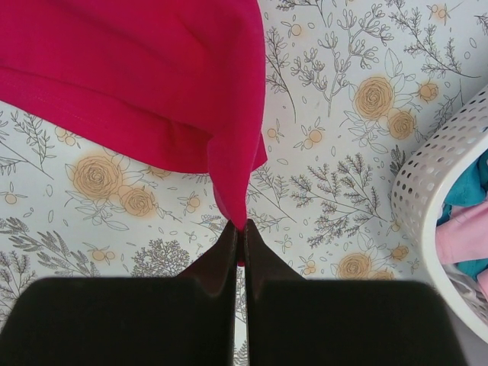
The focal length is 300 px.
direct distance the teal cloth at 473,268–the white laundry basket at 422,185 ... 12.7cm
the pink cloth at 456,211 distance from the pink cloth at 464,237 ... 2.5cm
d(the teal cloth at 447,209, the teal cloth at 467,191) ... 3.0cm
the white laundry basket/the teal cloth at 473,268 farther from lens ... The teal cloth
